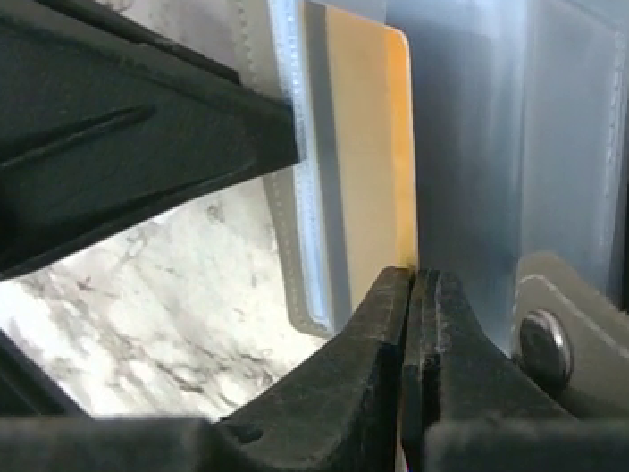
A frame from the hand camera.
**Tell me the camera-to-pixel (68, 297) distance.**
36.5 cm

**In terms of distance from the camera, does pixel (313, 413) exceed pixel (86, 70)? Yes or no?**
no

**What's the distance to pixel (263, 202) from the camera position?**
23.2 cm

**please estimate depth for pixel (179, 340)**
29.7 cm

